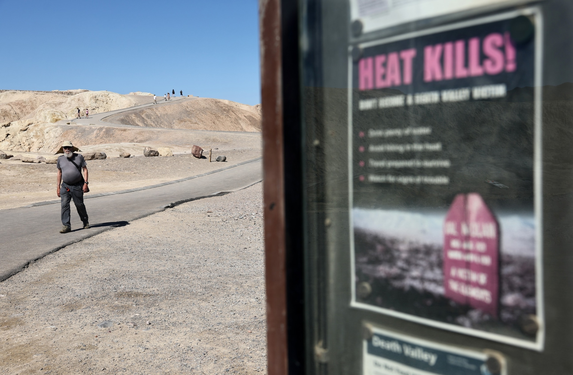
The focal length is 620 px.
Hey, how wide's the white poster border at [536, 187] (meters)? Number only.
0.256
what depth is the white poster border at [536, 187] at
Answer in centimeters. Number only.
83.1
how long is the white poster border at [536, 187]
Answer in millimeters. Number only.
420
